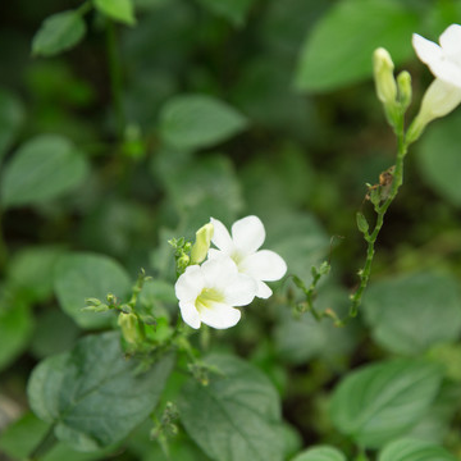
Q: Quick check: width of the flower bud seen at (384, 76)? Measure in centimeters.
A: 0.7 centimeters
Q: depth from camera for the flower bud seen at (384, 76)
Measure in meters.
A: 0.362 meters
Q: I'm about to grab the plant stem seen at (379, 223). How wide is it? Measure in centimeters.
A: 0.3 centimeters
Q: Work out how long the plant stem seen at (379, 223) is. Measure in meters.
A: 0.070 meters
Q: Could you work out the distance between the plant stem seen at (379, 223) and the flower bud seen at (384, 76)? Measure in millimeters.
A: 54 millimeters
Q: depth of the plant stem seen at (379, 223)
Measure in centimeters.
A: 37.0 centimeters
